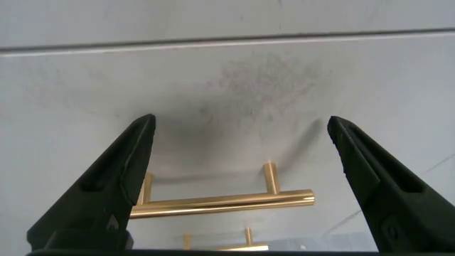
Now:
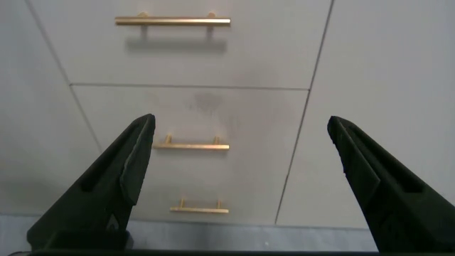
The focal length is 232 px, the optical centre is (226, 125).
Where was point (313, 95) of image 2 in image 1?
out of view
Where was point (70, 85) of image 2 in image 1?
out of view
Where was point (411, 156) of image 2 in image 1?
out of view
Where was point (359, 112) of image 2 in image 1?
out of view
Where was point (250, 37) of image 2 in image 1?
out of view
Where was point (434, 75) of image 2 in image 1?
out of view
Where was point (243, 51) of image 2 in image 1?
out of view
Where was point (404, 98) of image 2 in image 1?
out of view
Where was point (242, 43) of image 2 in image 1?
out of view
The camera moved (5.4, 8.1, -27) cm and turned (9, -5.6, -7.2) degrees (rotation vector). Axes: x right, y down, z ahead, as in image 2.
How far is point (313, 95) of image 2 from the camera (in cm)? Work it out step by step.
In image 1: out of view, so can't triangulate
Depth by eye ≈ 40.8 cm
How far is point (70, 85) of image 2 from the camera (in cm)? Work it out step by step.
In image 1: out of view, so can't triangulate
Depth by eye ≈ 39.4 cm
